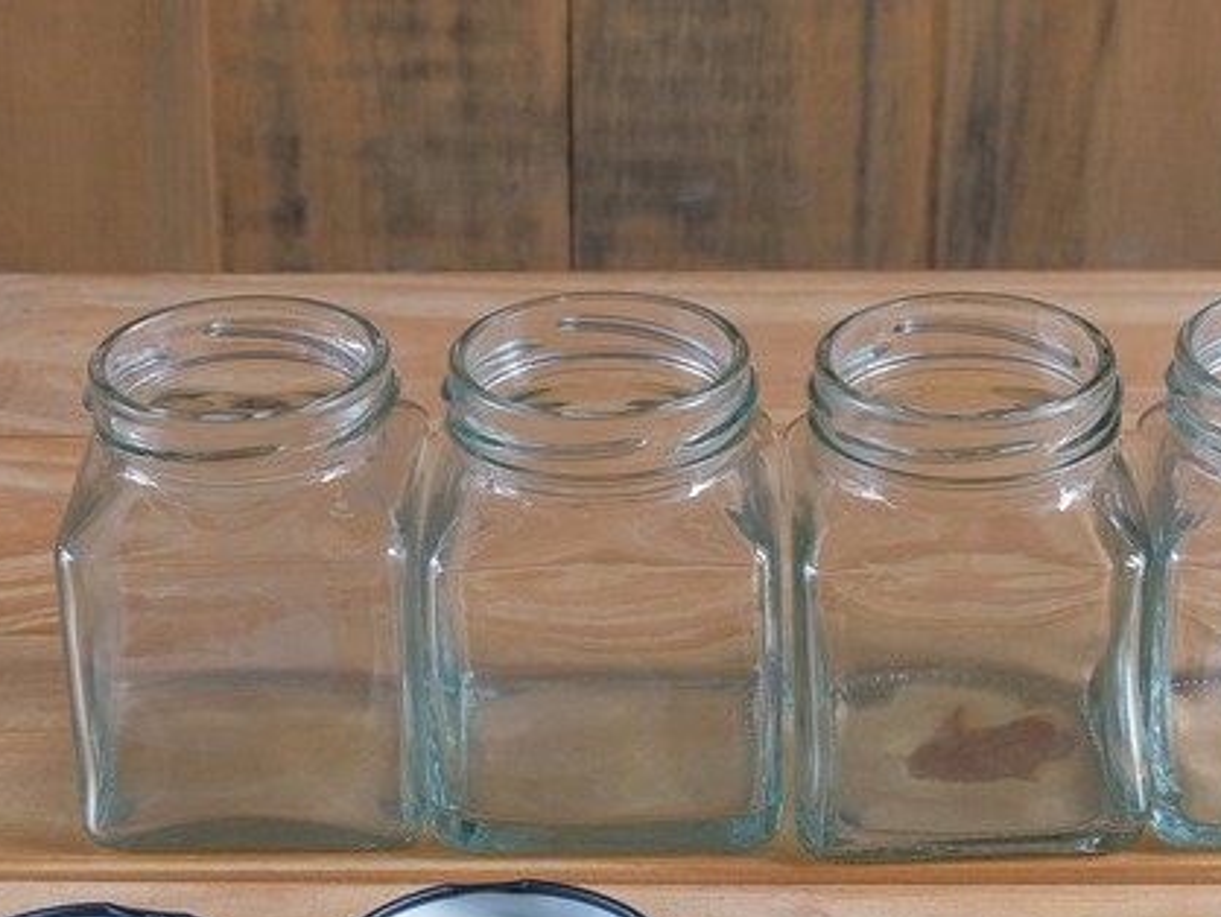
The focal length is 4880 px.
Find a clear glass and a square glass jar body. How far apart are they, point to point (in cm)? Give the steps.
Clear glass: at (965, 588), depth ≈ 86.6 cm
Square glass jar body: at (246, 652), depth ≈ 87.7 cm
Offset in the image plane ≈ 12.9 cm
Depth offset = 87.7 - 86.6 = 1.1 cm
Straight-line distance = √(offset in the image plane² + depth offset²) = √(12.9² + 1.1²) = 12.9 cm
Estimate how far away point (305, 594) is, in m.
0.87
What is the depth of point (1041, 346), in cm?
88.7
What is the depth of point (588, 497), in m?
0.86
